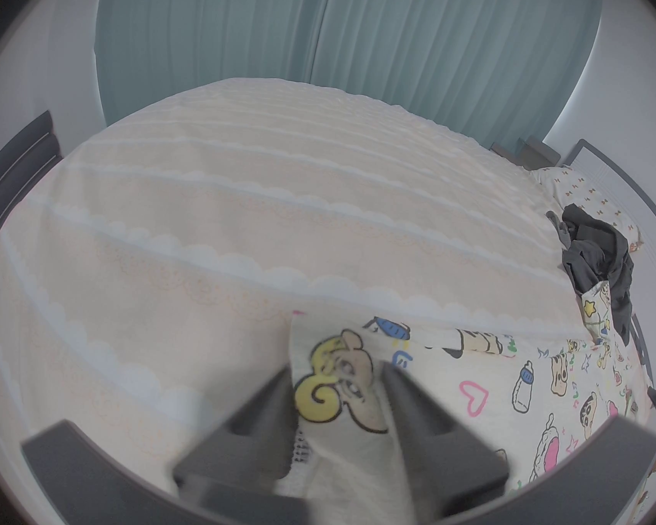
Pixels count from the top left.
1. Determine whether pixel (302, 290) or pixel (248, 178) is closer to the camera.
Should be pixel (302, 290).
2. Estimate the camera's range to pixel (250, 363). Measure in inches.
It's roughly 3.2 inches from the lens.
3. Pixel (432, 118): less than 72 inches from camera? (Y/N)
Y.
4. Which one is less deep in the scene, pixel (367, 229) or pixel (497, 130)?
Pixel (367, 229) sits closer.
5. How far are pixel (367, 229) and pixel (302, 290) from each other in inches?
About 2.9 inches.
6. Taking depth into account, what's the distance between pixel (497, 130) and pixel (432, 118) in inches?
roughly 21.8 inches
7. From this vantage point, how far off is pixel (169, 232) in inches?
Approximately 4.6 inches.
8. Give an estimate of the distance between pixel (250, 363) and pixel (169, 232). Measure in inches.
I get 4.1 inches.
